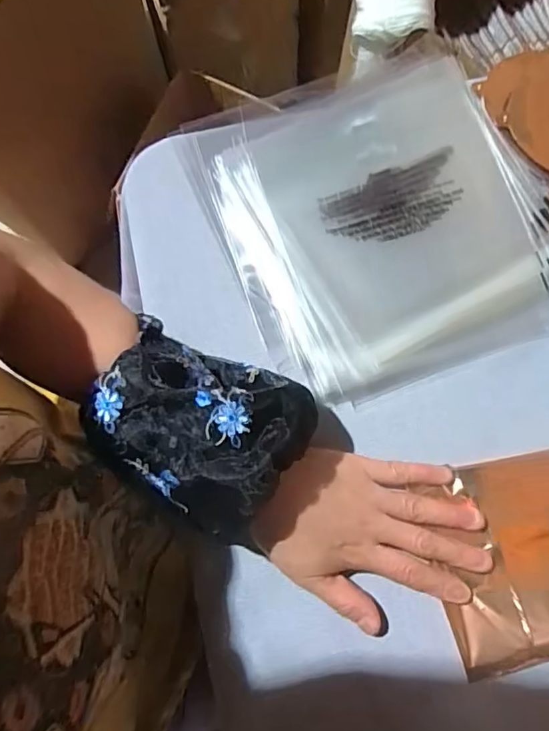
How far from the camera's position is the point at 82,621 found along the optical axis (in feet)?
0.930

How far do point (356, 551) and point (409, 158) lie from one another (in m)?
0.311

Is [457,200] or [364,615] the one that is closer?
[364,615]

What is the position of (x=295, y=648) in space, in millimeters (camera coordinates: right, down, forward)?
(15, 193, 359)

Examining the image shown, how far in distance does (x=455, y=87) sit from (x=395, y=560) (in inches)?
14.79

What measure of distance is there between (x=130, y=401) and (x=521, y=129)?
39.5 centimetres

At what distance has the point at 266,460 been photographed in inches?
12.26

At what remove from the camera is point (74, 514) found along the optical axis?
0.286 meters

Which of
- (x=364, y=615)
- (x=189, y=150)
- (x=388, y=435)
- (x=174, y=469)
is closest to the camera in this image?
(x=174, y=469)

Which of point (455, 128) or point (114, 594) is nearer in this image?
point (114, 594)

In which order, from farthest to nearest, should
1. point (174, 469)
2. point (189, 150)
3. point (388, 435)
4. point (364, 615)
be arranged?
point (189, 150)
point (388, 435)
point (364, 615)
point (174, 469)

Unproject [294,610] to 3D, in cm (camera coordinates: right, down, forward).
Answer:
(1.4, 17.1, 36.7)

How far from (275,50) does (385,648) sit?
1153 millimetres

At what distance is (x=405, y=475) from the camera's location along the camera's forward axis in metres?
0.370

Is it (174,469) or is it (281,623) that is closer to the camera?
(174,469)

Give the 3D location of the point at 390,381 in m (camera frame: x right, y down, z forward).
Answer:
(0.089, 0.012, 0.394)

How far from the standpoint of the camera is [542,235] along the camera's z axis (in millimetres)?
409

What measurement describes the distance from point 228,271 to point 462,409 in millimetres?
216

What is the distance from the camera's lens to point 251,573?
370 mm

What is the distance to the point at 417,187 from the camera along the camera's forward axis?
1.368 feet

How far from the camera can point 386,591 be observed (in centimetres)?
36.9

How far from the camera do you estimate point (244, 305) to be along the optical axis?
416 millimetres

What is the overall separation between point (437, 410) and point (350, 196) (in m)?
0.186
